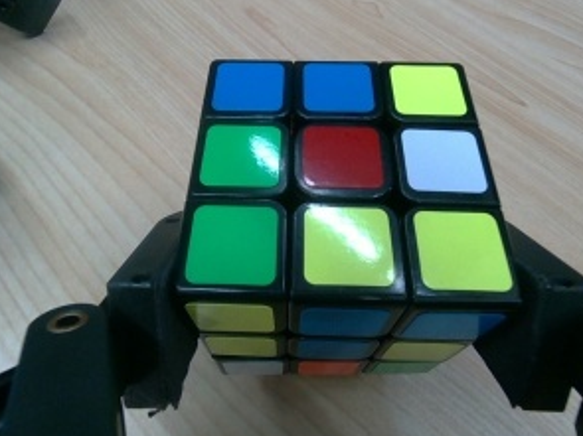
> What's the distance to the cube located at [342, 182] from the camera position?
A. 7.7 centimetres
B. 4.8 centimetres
A
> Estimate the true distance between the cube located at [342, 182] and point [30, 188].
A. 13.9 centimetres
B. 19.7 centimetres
A
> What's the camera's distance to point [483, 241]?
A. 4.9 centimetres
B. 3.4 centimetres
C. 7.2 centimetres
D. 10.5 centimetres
C
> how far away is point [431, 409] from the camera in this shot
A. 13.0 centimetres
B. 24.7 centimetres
A
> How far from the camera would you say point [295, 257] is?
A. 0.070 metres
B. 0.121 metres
A
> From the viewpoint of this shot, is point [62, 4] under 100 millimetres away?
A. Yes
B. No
B
